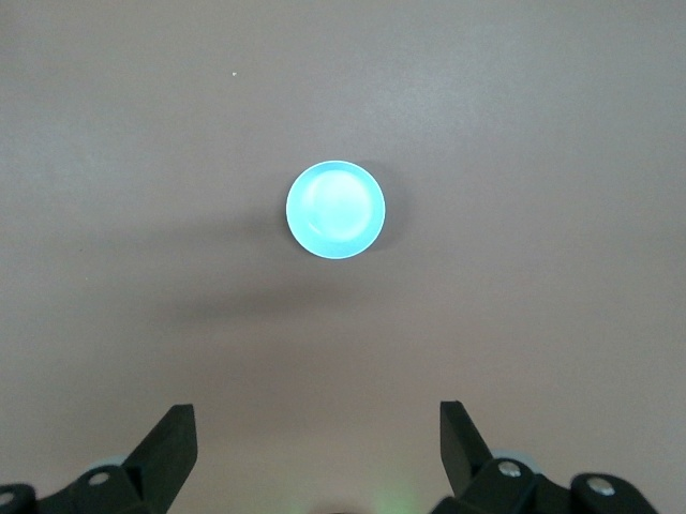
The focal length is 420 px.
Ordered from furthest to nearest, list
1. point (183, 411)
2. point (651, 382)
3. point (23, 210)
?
point (651, 382) → point (23, 210) → point (183, 411)

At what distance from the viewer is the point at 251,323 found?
590 mm

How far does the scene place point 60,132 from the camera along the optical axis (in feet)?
1.748

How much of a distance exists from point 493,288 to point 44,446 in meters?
0.728

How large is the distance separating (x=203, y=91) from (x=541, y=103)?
0.422 meters

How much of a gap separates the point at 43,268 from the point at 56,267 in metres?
0.019

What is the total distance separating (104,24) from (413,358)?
58.9cm

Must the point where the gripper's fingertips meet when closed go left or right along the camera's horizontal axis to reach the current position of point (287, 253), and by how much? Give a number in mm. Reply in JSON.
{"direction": "left", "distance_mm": 68}

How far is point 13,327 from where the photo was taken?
1.971 feet

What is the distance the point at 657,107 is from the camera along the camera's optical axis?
1.664 ft

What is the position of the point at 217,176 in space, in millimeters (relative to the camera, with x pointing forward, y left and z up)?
(542, 168, 108)

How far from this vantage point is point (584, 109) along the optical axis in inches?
20.09

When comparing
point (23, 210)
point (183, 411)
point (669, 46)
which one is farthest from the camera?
point (23, 210)

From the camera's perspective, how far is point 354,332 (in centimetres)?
59.0

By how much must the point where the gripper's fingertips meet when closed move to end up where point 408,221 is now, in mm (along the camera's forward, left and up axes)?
(386, -94, 110)

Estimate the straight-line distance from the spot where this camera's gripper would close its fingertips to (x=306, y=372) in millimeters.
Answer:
457

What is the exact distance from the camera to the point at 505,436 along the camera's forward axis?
24.52 inches

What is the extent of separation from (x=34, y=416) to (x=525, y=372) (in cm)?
74.5

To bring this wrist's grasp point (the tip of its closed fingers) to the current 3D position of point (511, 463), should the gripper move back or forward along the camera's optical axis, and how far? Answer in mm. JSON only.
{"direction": "back", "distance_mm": 59}

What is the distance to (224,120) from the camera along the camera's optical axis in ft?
1.721

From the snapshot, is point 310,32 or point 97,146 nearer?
point 310,32

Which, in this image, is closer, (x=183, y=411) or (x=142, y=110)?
(x=183, y=411)

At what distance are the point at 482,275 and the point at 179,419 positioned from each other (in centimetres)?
49.2

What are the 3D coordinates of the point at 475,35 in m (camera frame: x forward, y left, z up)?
(0.494, -0.156, 0.268)

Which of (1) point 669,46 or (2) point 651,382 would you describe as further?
(2) point 651,382

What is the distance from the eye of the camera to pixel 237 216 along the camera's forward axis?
554 millimetres

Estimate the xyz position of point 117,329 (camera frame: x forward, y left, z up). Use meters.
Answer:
(0.598, 0.331, -0.103)
